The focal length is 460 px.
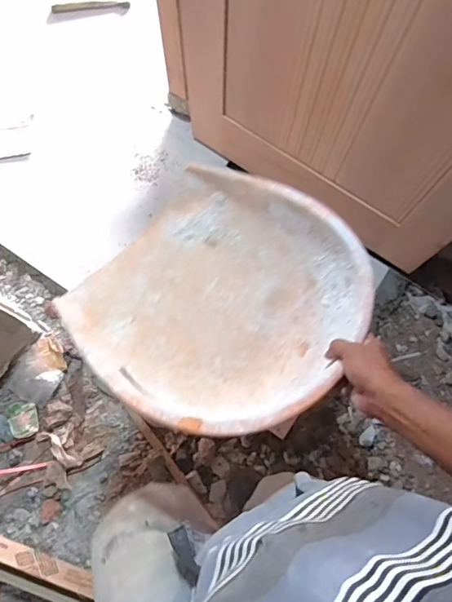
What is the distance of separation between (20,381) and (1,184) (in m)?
0.598

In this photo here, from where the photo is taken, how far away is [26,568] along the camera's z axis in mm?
1109

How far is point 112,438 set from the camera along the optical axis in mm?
1285

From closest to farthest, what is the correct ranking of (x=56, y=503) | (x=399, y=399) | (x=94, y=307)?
(x=399, y=399)
(x=94, y=307)
(x=56, y=503)

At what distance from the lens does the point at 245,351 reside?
0.779 m

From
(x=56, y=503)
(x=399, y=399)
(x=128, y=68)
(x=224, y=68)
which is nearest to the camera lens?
(x=399, y=399)

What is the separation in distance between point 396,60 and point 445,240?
500mm

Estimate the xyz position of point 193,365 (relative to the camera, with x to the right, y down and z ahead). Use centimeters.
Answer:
(-5.4, 10.8, 77.1)

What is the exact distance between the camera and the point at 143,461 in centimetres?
126.9

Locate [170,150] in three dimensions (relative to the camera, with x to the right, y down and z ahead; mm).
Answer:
(-171, -460, 1416)

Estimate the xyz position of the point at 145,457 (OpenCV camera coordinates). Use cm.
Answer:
(-22.1, 42.9, 127.2)

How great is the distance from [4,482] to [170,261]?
0.853 m

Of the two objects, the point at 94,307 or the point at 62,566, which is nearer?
the point at 94,307

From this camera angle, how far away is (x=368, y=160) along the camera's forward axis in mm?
1099

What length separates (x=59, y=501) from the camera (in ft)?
4.072

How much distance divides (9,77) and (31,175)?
0.379m

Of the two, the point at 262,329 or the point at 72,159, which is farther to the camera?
the point at 72,159

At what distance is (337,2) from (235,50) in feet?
0.949

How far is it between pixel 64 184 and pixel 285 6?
0.860 m

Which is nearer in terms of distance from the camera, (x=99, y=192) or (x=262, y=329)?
(x=262, y=329)

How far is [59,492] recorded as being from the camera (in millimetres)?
1244

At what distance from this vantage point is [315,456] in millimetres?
1292

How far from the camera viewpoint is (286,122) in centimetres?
110.8
